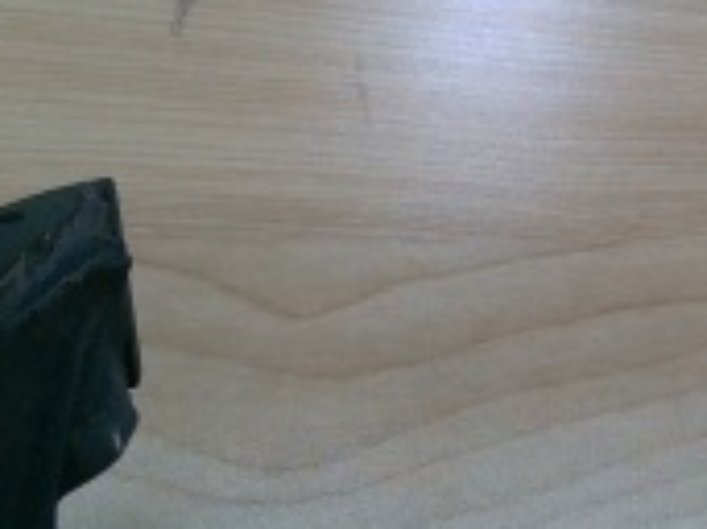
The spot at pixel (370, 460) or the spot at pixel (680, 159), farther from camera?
spot at pixel (680, 159)

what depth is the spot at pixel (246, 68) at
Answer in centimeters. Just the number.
17.5

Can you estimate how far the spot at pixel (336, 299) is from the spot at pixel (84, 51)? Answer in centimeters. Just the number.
7.2

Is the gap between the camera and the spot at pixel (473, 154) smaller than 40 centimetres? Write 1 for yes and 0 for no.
1

